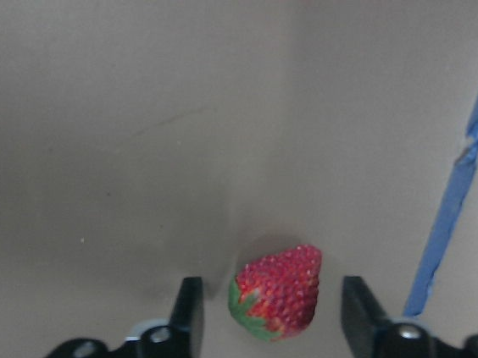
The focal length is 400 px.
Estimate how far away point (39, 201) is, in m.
0.132
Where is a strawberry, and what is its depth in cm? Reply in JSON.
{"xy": [273, 294], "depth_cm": 13.3}
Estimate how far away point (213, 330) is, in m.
0.168
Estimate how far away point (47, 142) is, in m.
0.123
